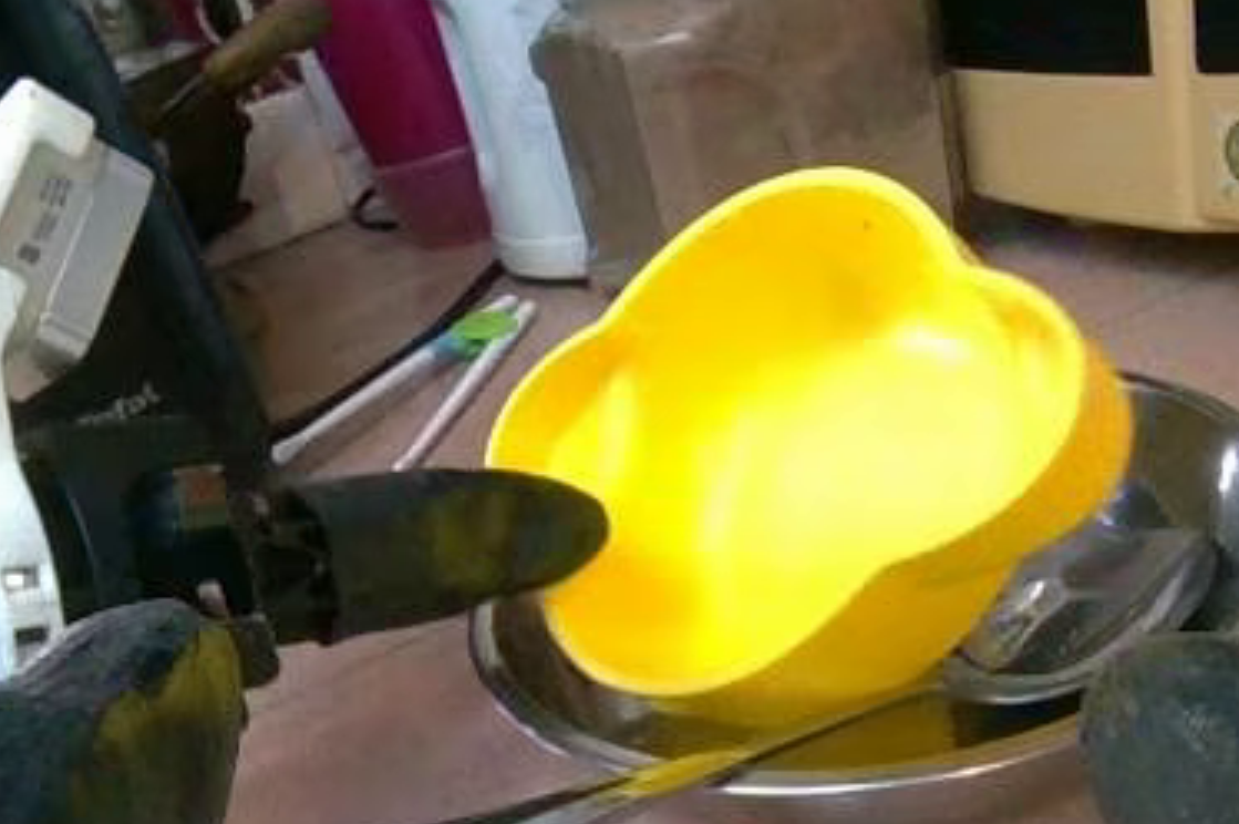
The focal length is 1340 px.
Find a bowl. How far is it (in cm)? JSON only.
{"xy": [815, 436], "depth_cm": 27.2}
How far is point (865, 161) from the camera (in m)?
0.416
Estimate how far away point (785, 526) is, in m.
0.269
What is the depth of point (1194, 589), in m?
0.238
